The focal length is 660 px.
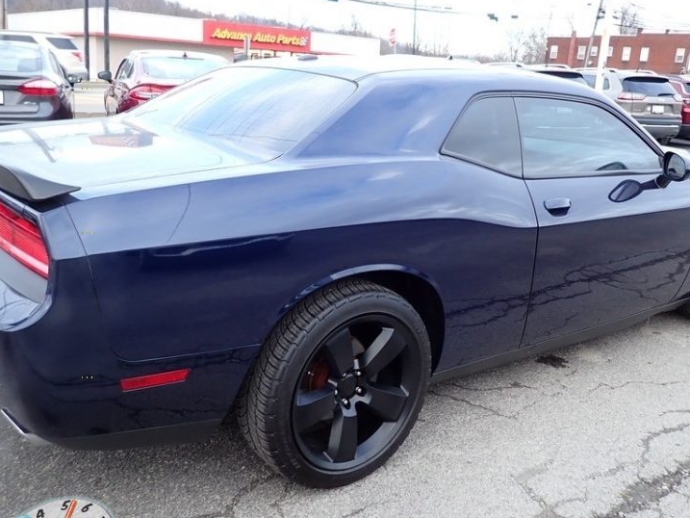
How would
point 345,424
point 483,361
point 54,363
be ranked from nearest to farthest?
point 54,363
point 345,424
point 483,361

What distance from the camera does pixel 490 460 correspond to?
8.64ft

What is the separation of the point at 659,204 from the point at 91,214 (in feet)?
9.02

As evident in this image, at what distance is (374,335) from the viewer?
7.92 ft

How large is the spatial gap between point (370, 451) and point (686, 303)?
8.62ft

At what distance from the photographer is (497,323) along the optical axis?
9.09 ft

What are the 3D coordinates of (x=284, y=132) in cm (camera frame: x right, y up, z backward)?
(-23, 48, -250)

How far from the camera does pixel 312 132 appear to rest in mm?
2415

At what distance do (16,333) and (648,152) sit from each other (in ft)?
10.2

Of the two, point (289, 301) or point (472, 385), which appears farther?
point (472, 385)

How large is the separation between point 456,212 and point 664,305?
190 centimetres

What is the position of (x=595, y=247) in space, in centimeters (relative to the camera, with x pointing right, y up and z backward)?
(115, 5, -299)

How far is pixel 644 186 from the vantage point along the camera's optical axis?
329cm

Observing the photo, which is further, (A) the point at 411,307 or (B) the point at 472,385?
(B) the point at 472,385

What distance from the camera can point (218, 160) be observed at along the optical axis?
2301 mm

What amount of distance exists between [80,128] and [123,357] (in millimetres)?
1476

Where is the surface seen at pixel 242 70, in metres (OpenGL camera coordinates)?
(-0.53, 0.97, -3.35)

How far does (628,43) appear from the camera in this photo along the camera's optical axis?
76.4m

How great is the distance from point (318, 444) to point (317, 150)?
1.06 metres

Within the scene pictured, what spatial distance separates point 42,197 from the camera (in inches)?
71.3

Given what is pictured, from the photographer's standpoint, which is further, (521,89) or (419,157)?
(521,89)

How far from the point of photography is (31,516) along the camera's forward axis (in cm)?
218

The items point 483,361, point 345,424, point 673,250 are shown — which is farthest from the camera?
point 673,250
